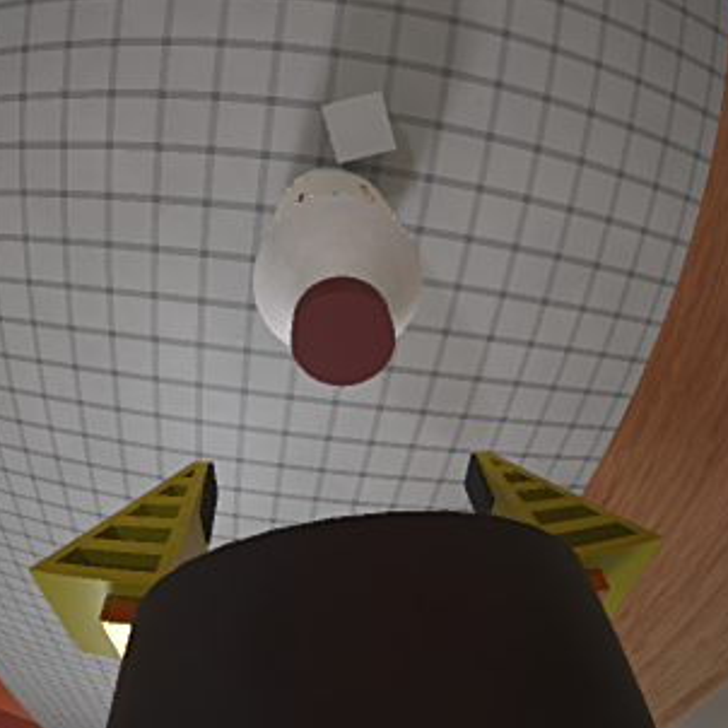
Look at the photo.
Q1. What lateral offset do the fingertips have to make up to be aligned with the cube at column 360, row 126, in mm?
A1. right: 20

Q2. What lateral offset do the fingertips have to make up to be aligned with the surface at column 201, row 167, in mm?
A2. left: 64

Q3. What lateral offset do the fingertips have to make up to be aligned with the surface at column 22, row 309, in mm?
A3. left: 201

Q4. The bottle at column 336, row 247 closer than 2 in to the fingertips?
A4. no

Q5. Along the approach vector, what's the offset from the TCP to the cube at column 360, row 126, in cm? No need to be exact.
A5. 16

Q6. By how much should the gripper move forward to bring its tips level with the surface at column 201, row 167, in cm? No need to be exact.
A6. 19

